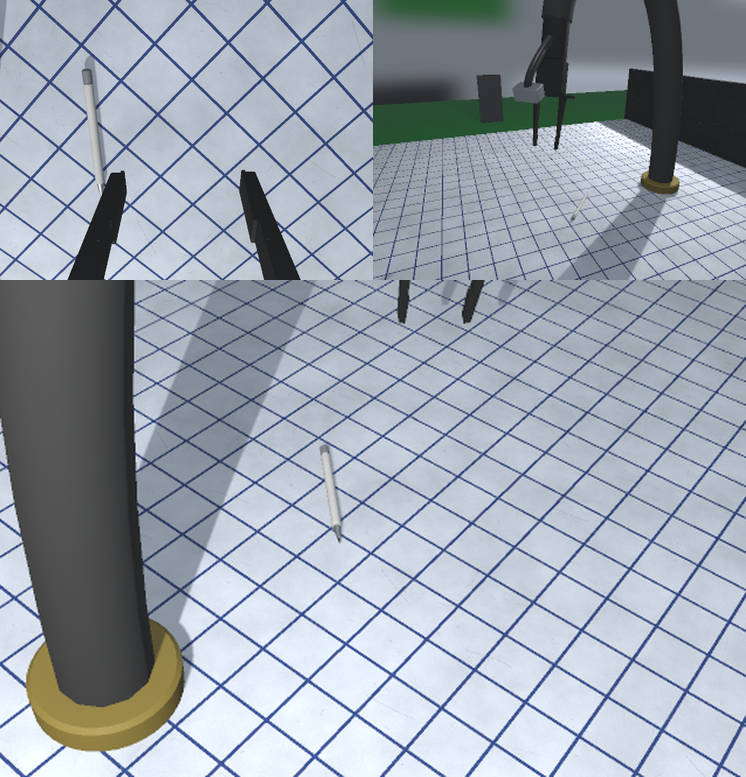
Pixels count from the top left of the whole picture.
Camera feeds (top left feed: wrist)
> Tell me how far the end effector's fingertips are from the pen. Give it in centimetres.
14.7
